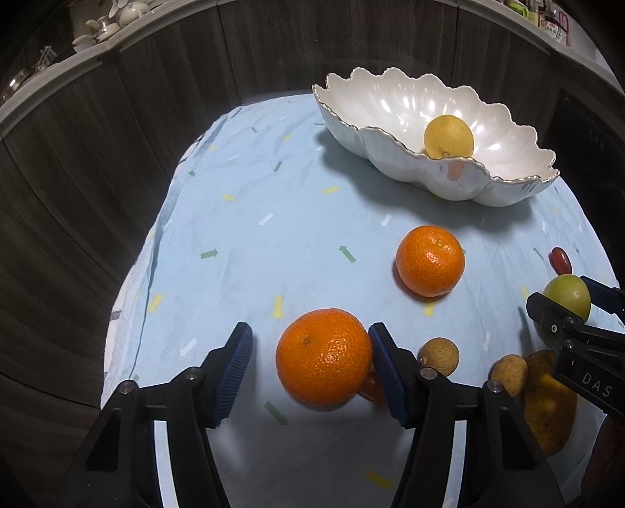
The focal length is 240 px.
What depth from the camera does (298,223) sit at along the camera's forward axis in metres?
0.180

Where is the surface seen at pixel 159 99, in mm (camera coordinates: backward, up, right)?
(-489, 502, -452)

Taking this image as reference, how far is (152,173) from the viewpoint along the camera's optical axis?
679 mm

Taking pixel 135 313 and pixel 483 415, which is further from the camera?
pixel 135 313

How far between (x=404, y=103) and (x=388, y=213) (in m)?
0.217

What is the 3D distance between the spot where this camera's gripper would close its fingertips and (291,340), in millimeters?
29

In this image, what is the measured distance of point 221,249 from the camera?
0.170 metres

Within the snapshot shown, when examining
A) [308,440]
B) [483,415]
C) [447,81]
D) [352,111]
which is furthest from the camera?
[447,81]

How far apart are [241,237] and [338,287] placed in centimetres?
8.2

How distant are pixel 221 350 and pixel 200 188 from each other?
0.582 ft

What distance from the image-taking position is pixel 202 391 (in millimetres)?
68

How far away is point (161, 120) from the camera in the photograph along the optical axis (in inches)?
21.80

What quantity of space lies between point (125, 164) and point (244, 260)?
0.722m

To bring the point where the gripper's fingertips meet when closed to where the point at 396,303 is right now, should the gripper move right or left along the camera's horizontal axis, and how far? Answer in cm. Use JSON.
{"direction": "right", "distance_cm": 5.4}

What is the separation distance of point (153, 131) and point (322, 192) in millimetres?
762

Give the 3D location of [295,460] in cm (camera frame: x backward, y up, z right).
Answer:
(-9.4, -10.1, -0.7)

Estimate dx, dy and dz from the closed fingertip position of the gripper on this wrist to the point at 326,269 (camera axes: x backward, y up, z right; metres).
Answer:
(-0.026, 0.033, 0.011)

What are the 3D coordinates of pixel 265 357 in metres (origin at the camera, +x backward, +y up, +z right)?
(-0.127, -0.052, -0.025)

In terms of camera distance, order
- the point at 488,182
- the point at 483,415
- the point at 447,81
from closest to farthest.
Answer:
the point at 483,415, the point at 488,182, the point at 447,81

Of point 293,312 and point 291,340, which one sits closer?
point 291,340

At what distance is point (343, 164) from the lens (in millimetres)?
219

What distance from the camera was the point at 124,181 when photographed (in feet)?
1.809

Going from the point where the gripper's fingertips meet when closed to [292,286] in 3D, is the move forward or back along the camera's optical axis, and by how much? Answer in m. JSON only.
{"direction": "forward", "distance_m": 0.020}

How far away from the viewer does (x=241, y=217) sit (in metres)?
0.187

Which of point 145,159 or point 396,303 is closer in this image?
point 396,303

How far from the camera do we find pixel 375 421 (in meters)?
0.103

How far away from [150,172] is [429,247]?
0.892 metres
